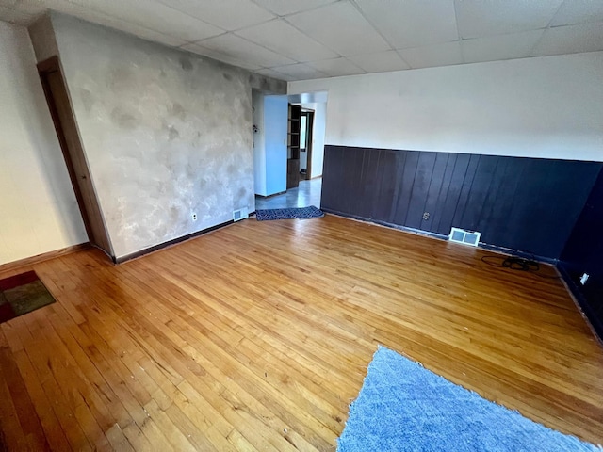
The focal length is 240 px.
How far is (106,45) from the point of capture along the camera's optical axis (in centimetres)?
239

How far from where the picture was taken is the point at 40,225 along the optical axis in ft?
9.19

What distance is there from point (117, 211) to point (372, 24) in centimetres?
327

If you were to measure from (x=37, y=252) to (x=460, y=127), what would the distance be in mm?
5731

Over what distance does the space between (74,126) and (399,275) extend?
3.86m

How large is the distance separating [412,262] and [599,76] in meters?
2.83

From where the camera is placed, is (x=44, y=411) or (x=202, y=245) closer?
(x=44, y=411)

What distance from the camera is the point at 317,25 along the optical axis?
87.6 inches

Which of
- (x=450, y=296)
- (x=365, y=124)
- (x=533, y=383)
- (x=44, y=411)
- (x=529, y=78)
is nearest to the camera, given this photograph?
(x=44, y=411)

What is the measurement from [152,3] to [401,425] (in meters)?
3.43

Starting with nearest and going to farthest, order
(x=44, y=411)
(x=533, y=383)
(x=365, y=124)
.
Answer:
1. (x=44, y=411)
2. (x=533, y=383)
3. (x=365, y=124)

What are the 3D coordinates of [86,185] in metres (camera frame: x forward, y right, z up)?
(2.78, -2.49, 0.46)

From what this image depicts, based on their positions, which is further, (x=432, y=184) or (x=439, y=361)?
(x=432, y=184)

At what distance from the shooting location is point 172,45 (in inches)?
112

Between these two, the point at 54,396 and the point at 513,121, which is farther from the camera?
the point at 513,121

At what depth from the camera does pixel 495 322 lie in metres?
2.15

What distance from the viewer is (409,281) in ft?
8.93

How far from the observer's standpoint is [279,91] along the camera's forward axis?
4.62m

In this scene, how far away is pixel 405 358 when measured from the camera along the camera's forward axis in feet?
5.76

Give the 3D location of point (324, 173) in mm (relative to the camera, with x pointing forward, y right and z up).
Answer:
(4805, 463, 1049)

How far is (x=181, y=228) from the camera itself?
11.4 feet

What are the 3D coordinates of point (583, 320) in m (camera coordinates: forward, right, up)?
(2.23, 2.63, -0.88)

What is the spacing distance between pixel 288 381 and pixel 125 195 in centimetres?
270
